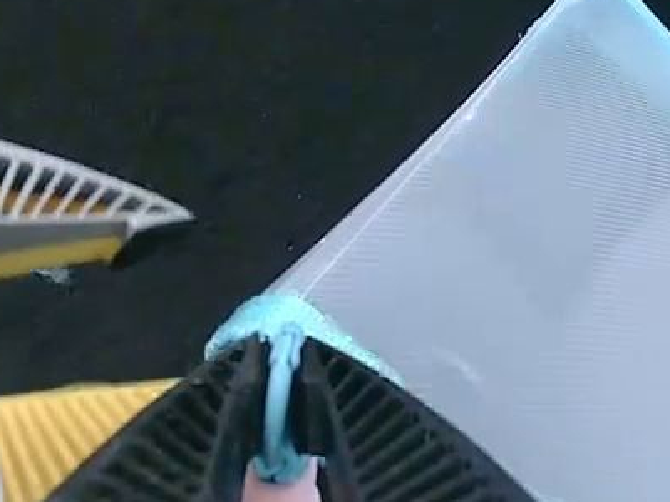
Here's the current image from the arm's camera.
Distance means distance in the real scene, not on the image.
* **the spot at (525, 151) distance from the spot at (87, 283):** 15cm.
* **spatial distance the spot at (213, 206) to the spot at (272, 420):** 14cm.
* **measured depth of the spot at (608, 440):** 22cm.
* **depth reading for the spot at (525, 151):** 26cm.
